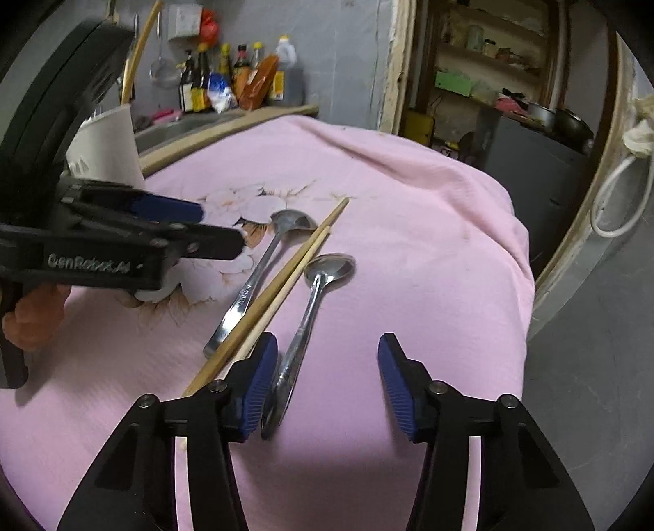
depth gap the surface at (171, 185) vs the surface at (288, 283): 104 millimetres
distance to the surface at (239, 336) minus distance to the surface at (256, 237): -70 millimetres
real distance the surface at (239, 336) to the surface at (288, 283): 50 millimetres
